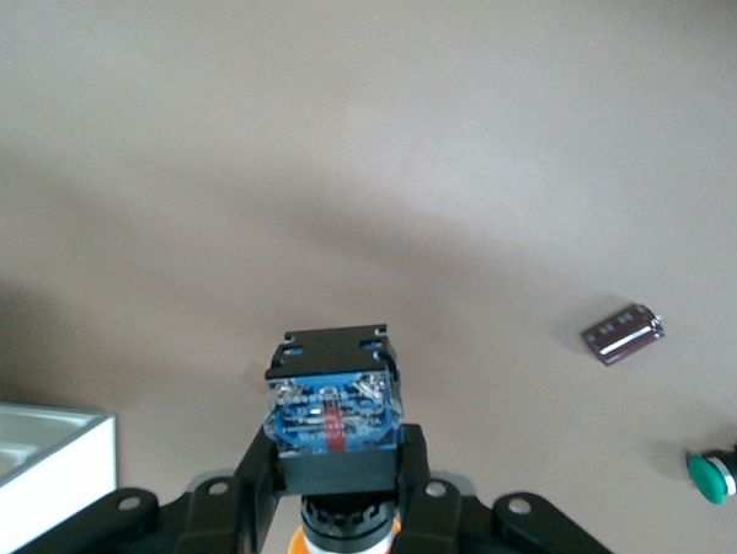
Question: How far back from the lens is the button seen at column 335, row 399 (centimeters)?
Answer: Estimated at 12.4 cm.

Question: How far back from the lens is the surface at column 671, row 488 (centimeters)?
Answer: Estimated at 41.0 cm.

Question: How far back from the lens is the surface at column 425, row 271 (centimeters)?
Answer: Estimated at 40.8 cm.

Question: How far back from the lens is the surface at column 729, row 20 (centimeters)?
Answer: Estimated at 34.7 cm.

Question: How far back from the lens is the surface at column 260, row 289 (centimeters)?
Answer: Estimated at 43.1 cm.

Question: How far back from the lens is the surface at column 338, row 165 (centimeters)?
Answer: Estimated at 40.4 cm.

